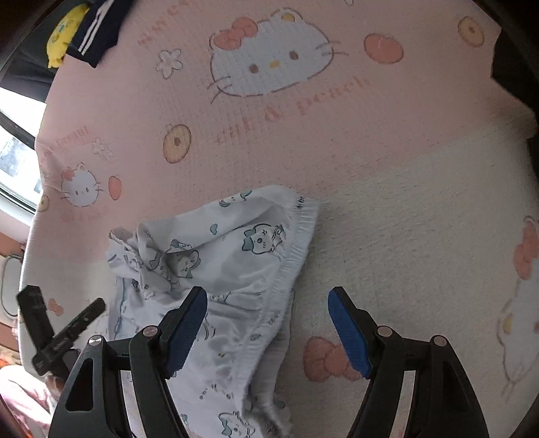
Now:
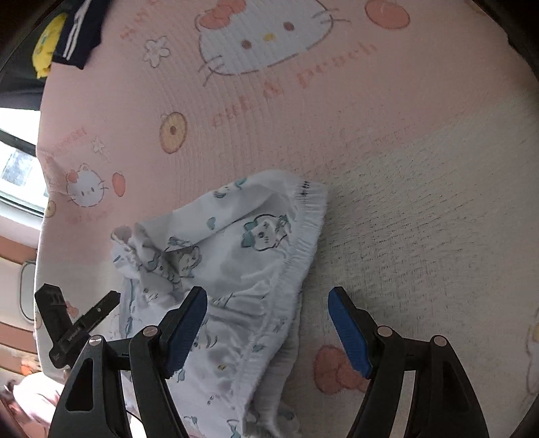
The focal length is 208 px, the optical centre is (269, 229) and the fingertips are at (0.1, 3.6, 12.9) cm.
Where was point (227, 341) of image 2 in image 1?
[226, 332]
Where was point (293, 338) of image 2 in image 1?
[285, 330]
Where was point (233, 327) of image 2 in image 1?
[232, 320]
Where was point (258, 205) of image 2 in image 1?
[257, 215]
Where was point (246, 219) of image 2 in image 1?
[246, 227]
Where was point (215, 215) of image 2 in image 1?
[217, 222]
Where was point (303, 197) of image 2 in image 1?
[298, 209]
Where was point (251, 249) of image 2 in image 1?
[249, 253]
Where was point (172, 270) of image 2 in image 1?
[169, 271]
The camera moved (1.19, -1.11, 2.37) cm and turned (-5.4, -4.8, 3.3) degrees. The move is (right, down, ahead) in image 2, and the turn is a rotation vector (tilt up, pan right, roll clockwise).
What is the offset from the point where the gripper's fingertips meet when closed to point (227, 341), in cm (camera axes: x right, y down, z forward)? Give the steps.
In image 1: (226, 332)
Lens distortion: noticeable, but triangulation still works here
With the camera's turn undone = (226, 332) rotated by (5.4, 4.8, -3.3) degrees = (250, 309)
Disparity in y = 309 - 341 = -32 px
Pixels from centre = 309 - 229 = 80 px
Depth = (focal length * move down - pixels from centre * move ahead) / disparity = (208 * (-1.11) - 80 * 2.37) / (-32) = (-230.88 - 189.6) / (-32) = -420.48 / (-32) = 13.1 cm
Right of the camera: about -3.0 cm
Down from the camera: about 7.9 cm
Offset = (right, down, depth) - fingertips = (-3.0, 7.9, 13.1) - (0.1, 3.6, 12.9) = (-3.1, 4.3, 0.2) cm
Is that point where the fingertips would close? no
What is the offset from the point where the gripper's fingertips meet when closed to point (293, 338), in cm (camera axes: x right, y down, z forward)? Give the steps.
In image 1: (285, 330)
Lens distortion: noticeable, but triangulation still works here
With the camera's turn undone = (285, 330) rotated by (5.4, 4.8, -3.3) degrees = (307, 306)
Disparity in y = 306 - 338 = -32 px
Pixels from centre = 306 - 229 = 77 px
Depth = (focal length * move down - pixels from centre * move ahead) / disparity = (208 * (-1.11) - 77 * 2.37) / (-32) = (-230.88 - 182.49) / (-32) = -413.37 / (-32) = 12.9 cm
Right of the camera: about 1.7 cm
Down from the camera: about 7.5 cm
Offset = (right, down, depth) - fingertips = (1.7, 7.5, 12.9) - (0.1, 3.6, 12.9) = (1.6, 3.9, 0.0) cm
Is that point where the fingertips would close? no
